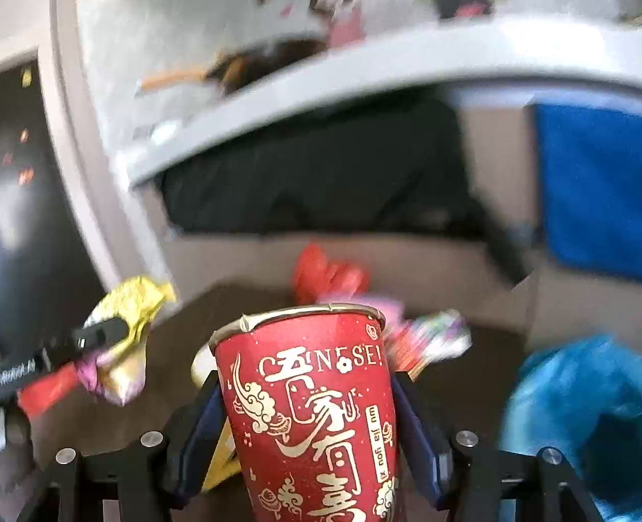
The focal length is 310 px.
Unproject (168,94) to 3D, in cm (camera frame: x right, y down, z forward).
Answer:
(-49.1, -56.5, 84.3)

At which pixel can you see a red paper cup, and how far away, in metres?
[315,439], 0.073 metres

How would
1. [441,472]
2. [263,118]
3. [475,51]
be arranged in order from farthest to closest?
[263,118] > [475,51] > [441,472]

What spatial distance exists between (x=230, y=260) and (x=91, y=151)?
55.4cm

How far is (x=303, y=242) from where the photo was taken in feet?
1.641

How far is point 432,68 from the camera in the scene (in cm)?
25.0

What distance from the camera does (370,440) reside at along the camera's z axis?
7.7 cm

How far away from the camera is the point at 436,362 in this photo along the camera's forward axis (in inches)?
12.63

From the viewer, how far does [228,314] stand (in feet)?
1.733

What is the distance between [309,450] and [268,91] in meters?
0.416

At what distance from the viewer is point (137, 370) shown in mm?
185

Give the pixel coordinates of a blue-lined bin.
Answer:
(615, 434)

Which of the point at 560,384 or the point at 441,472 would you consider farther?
the point at 560,384

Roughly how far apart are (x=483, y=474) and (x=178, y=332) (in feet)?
1.784

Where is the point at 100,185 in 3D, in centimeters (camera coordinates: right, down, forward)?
(-61.7, -23.3, 71.4)

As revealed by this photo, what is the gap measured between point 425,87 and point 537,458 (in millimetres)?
329

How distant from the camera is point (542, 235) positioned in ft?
0.892

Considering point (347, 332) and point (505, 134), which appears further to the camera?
point (505, 134)

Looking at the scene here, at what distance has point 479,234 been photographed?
315mm
